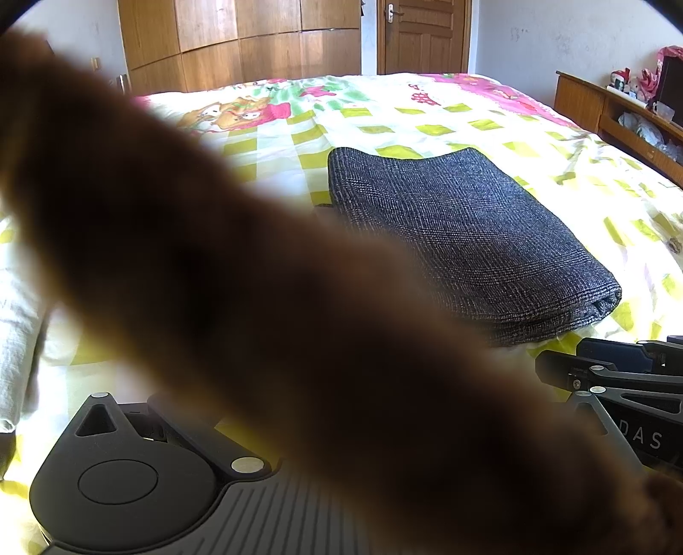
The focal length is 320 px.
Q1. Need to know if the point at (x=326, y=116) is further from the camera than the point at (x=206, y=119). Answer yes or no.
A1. no

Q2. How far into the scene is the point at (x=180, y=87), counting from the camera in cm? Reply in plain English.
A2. About 169.7cm.

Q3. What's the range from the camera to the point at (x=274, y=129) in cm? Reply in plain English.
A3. The point at (x=274, y=129) sits about 50.7cm away.

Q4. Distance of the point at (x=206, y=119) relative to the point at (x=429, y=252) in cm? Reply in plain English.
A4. About 66.8cm apart.

